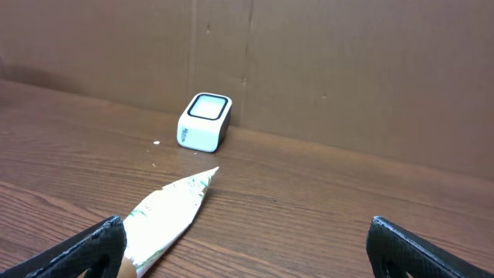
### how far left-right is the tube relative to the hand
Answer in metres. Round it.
Left by 0.10 m.

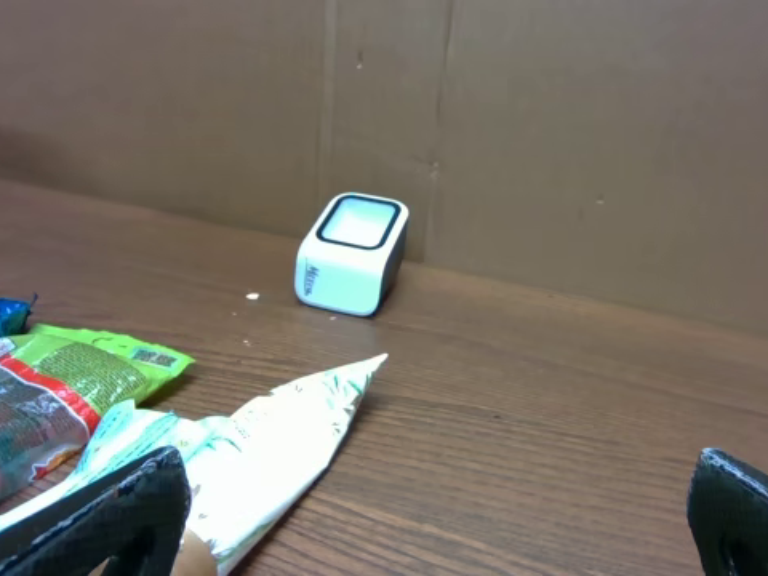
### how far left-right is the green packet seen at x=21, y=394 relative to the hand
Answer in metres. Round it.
Left by 0.26 m.

